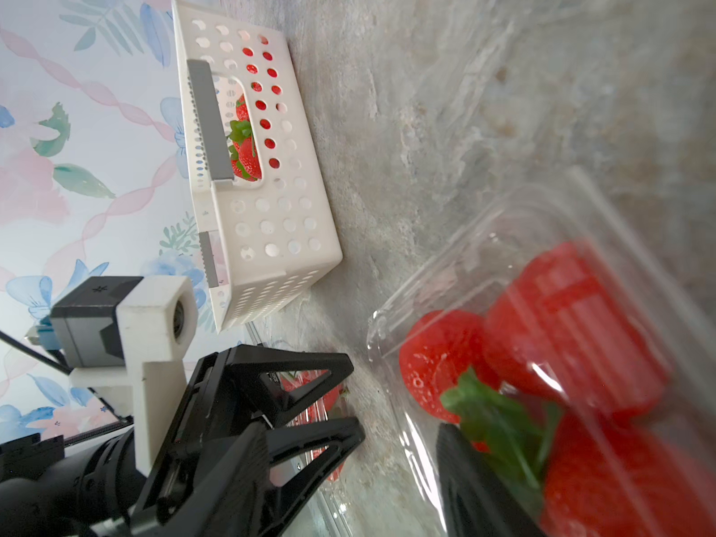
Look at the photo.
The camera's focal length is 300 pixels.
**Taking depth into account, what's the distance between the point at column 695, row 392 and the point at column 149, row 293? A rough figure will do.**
Approximately 19 centimeters

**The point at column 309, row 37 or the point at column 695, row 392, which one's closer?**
The point at column 695, row 392

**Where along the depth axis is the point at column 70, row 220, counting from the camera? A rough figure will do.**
Approximately 55 centimeters

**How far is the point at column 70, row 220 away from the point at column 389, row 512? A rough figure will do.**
Approximately 69 centimeters

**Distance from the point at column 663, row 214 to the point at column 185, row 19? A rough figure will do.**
Approximately 28 centimeters

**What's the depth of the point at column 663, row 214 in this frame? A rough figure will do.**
Approximately 8 centimeters

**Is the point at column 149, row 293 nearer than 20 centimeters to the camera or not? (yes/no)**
Yes

